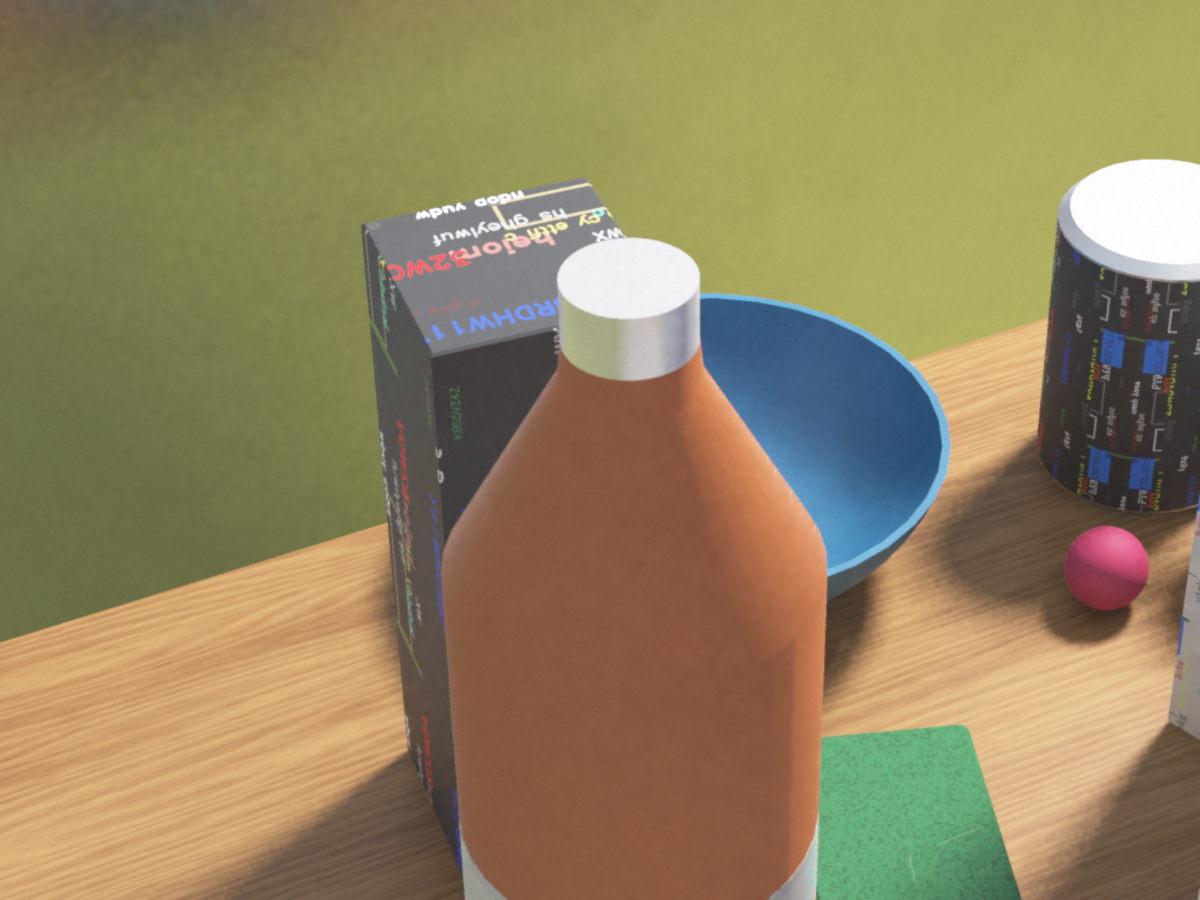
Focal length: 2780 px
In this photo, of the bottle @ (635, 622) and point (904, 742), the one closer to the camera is the bottle @ (635, 622).
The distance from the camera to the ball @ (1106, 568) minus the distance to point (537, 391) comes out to 18.9 cm.
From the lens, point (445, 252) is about 77.9 cm away.
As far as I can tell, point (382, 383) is 81.6 cm from the camera.
